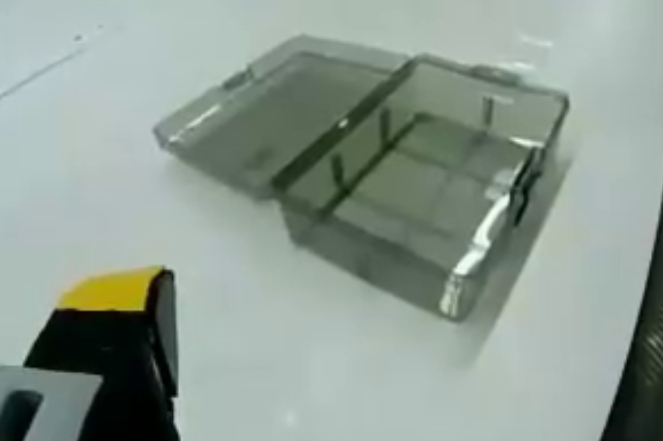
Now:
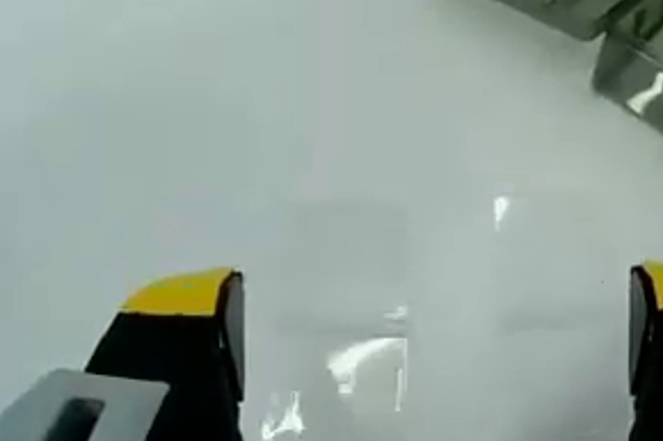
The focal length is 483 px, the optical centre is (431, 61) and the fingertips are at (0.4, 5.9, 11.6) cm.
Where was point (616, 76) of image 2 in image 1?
[310, 231]
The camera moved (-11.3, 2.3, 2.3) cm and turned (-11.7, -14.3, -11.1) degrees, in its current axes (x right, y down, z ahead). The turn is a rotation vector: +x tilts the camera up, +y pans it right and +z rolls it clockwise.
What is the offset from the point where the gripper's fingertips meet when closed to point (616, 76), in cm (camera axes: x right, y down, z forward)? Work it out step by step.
In image 1: (310, 231)
Lens distortion: too large to triangulate
Estimated depth ≈ 23.9 cm
Right of the camera ≈ 9.6 cm
Down from the camera ≈ 0.8 cm
Offset = (right, down, depth) - fingertips = (9.6, 0.8, 23.9) - (0.4, 5.9, 11.6) = (9.2, -5.1, 12.3) cm
Between the fingers? no
